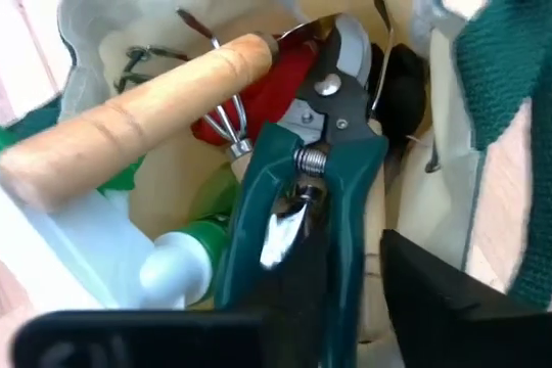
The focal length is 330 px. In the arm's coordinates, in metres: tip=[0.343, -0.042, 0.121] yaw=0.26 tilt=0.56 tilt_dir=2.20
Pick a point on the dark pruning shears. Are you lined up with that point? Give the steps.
Dark pruning shears: at (347, 184)
Going straight down, the gripper lands at: (350, 241)
Offset right in the image ≈ -0.001 m
Offset up in the image ≈ 0.019 m
Image right, in the arm's axes = (cos(yaw), sin(yaw)) = (cos(0.26), sin(0.26)) = (0.966, 0.257)
Image up, in the arm's axes = (-sin(yaw), cos(yaw)) = (-0.257, 0.966)
Move = offset right × image right + offset up × image up = -0.001 × (0.966, 0.257) + 0.019 × (-0.257, 0.966) = (-0.006, 0.018) m
Target = tip + move = (0.343, -0.042) + (-0.006, 0.018) = (0.337, -0.024) m
Distance to move = √((-0.006)² + 0.018²) = 0.019 m
Lined up (within 0.02 m)? 0.019 < 0.02, so yes
